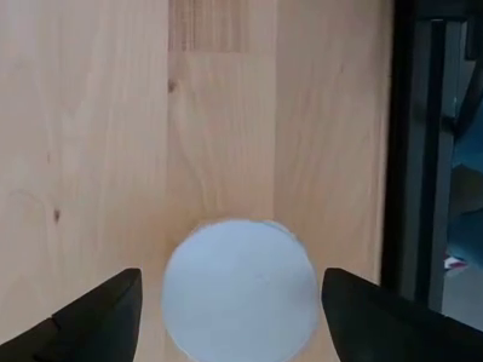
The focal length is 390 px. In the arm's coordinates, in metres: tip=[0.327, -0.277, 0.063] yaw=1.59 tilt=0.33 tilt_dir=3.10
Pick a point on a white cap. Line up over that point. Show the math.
White cap: at (240, 317)
Going straight down, the gripper lands at: (231, 290)
Error right in the image ~ 0.003 m
Error up in the image ~ -0.007 m
Image right, in the arm's axes = (cos(yaw), sin(yaw)) = (cos(1.59), sin(1.59)) = (-0.019, 1.000)
Image up, in the arm's axes = (-sin(yaw), cos(yaw)) = (-1.000, -0.019)
Move = error right * image right + error up * image up = 0.003 * (-0.019, 1.000) + (-0.007) * (-1.000, -0.019) = (0.007, 0.003) m
Target = tip + move = (0.327, -0.277) + (0.007, 0.003) = (0.334, -0.274) m
Length of the move = sqrt(0.007**2 + 0.003**2) = 0.008 m
Lined up before the move (within 0.02 m)? 0.008 < 0.02, so yes
